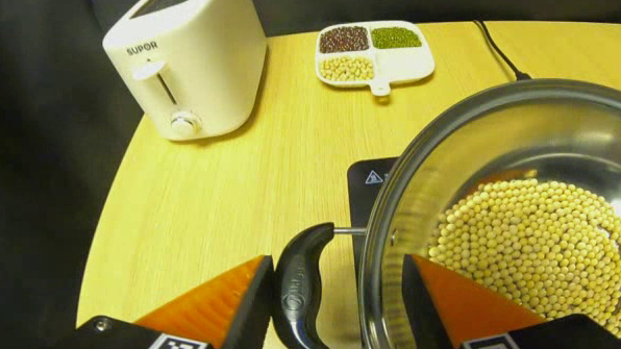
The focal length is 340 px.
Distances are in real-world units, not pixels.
What's the length of the vector from pixel column 267, row 293 to pixel column 308, row 78?
=> Just about 339 mm.
Figure out whether pixel column 458, row 149 or pixel column 308, row 78 is nearer the camera.
=> Pixel column 458, row 149, by the look of it.
What's the range from the camera to pixel column 172, row 58?
=> The depth is 248 mm.
Which has the larger distance to the camera, pixel column 267, row 293 or pixel column 171, row 273?
=> Pixel column 171, row 273.
Tell me the distance from the viewpoint to pixel column 560, row 293.
=> Pixel column 560, row 293 sits about 148 mm away.
camera to pixel column 388, row 348 distance pls
=> Pixel column 388, row 348 sits about 116 mm away.
